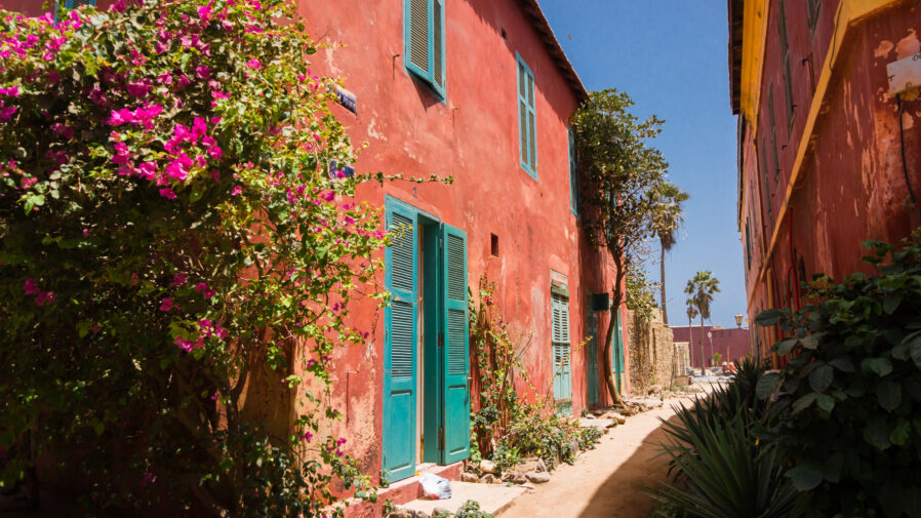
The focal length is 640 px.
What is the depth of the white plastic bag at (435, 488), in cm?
545.3
